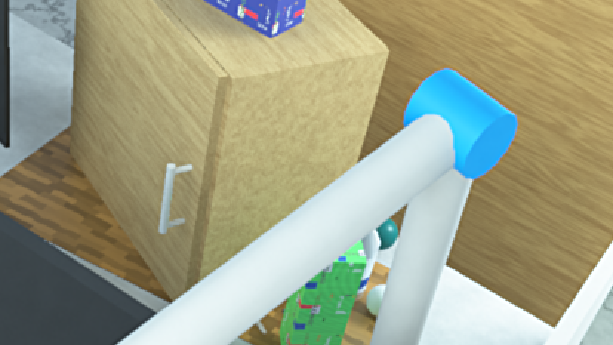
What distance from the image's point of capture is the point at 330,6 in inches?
54.16

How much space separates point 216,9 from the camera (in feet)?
4.287

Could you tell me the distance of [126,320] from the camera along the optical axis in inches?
38.94

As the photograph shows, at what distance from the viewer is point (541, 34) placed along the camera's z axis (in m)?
1.757

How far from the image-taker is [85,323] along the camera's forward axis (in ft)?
3.390

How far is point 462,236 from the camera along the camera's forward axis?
6.739ft

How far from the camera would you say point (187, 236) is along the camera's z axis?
1.361 meters

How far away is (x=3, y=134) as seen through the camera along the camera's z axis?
4.970ft

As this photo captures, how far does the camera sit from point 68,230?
1.533 metres

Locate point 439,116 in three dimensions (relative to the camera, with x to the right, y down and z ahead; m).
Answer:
(0.122, -0.051, 0.899)
